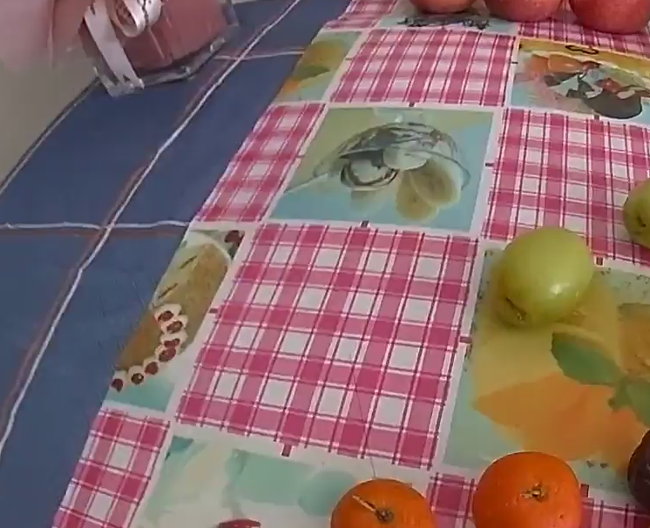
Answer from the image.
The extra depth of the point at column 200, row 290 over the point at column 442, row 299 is 4 cm.
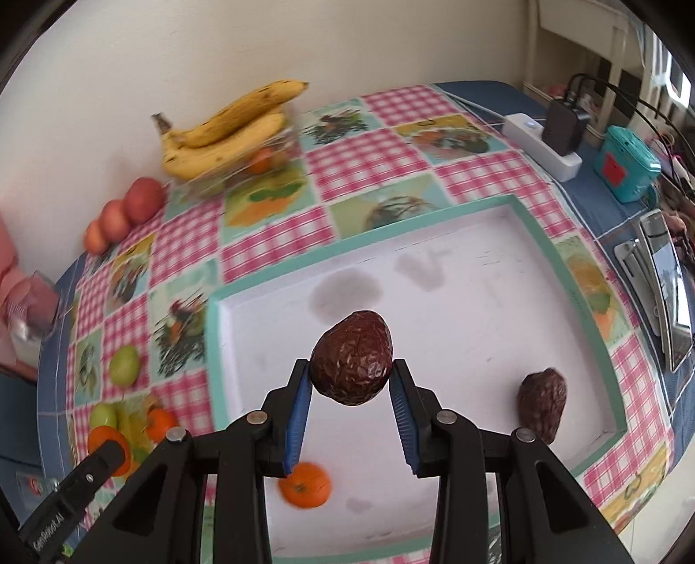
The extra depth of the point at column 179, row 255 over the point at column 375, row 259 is 6 cm.
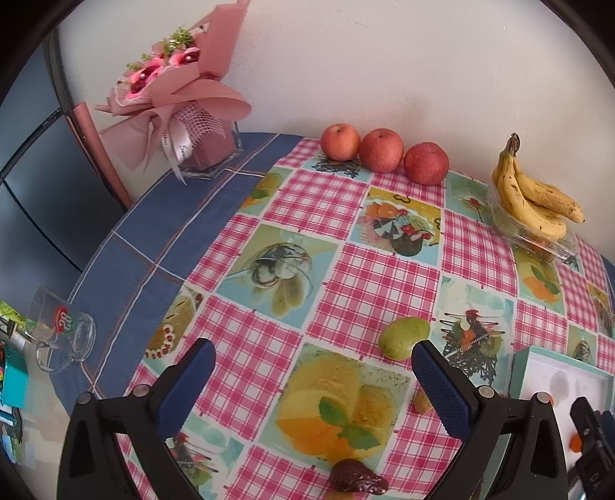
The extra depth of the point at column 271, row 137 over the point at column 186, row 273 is 18 cm.
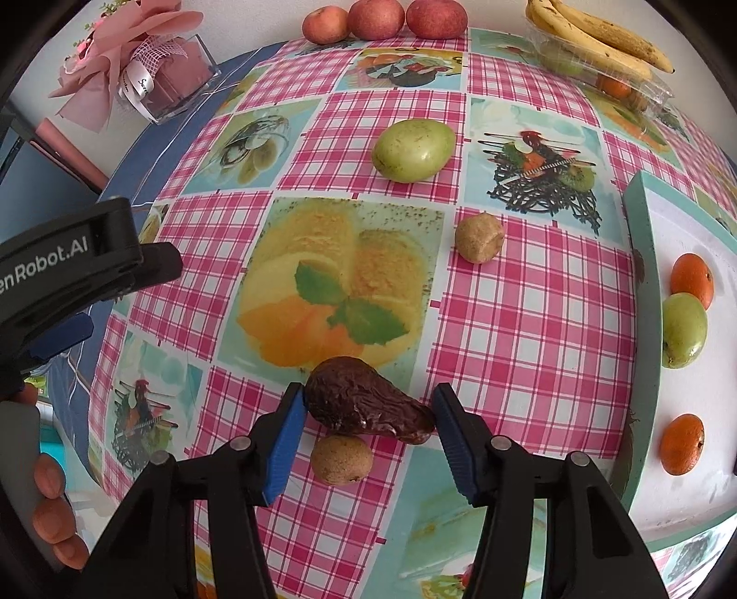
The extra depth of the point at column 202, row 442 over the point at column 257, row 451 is 7 cm.
